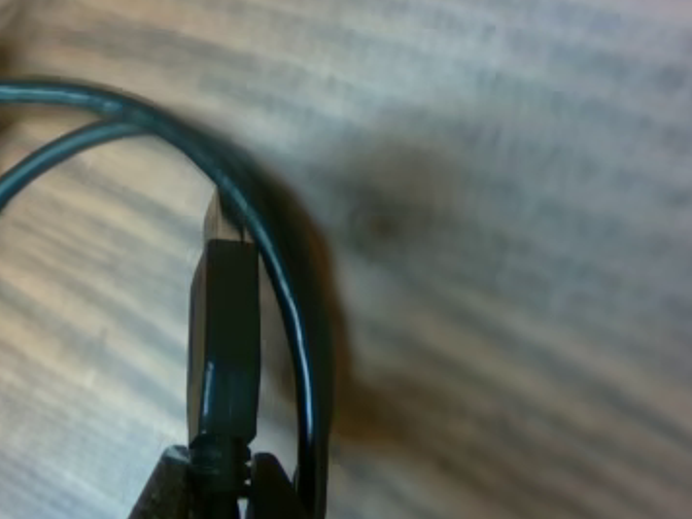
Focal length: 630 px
The camera is separated from the spot at pixel column 35, row 496 by 12 cm.
Along the camera's viewing axis, the spot at pixel column 558, row 366 is 12 cm out.
In camera coordinates, the spot at pixel column 486, row 127 has a depth of 11 cm.
The spot at pixel column 138, row 61 appears at a camera distance of 12 cm.
The image puts the spot at pixel column 343, row 331 at a depth of 12 cm.
Along the camera's viewing axis, the spot at pixel column 300, row 4 is 12 cm out.
The z-distance from the camera to the spot at pixel column 121, row 364 is 12 cm.
